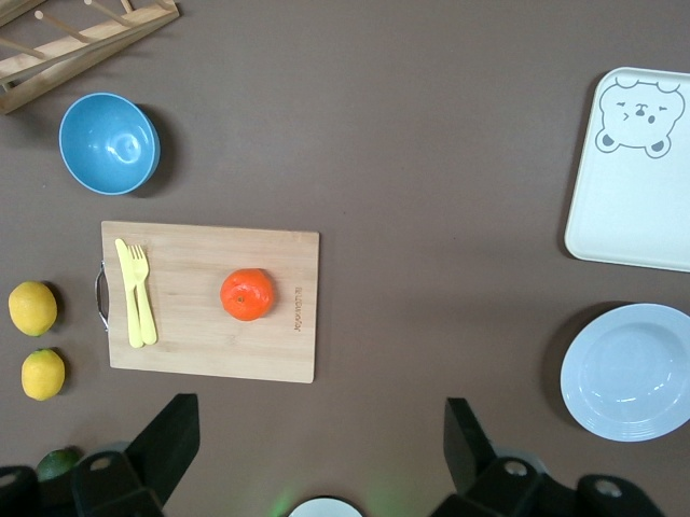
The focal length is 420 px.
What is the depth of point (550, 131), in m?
0.587
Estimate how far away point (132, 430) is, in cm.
70.3
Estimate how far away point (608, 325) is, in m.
0.612
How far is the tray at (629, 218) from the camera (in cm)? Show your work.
Actual span ≈ 26.8 cm
Edge pixels: (626, 264), (646, 70)
Span in the image = √((646 - 626)² + (264 - 70)²) = 195 px
Distance from the camera = focal length × actual span / span in the image = 420 × 26.8 / 195 = 57.7 cm
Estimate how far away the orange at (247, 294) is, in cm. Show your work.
Actual span ≈ 7.4 cm
Edge pixels: (220, 294), (273, 294)
Span in the image = 273 - 220 = 53 px
Distance from the camera = focal length × actual span / span in the image = 420 × 7.4 / 53 = 58.6 cm
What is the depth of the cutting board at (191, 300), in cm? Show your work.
Actual span ≈ 32.7 cm
Edge pixels: (108, 296), (316, 307)
Span in the image = √((316 - 108)² + (307 - 296)²) = 208 px
Distance from the camera = focal length × actual span / span in the image = 420 × 32.7 / 208 = 66.0 cm
